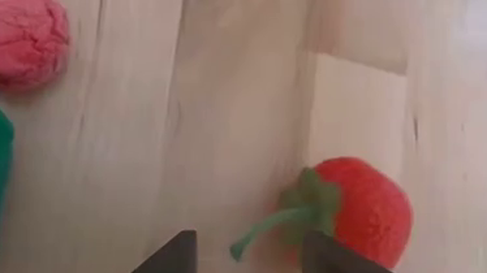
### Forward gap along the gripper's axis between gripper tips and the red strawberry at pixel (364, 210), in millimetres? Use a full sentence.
In the pointing direction, the distance still to close between the jaws and the red strawberry at pixel (364, 210) is 15mm.

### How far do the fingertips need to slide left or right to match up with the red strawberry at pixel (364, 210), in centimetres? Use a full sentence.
The lateral shift required before the jaws line up with the red strawberry at pixel (364, 210) is 3.2cm to the right.

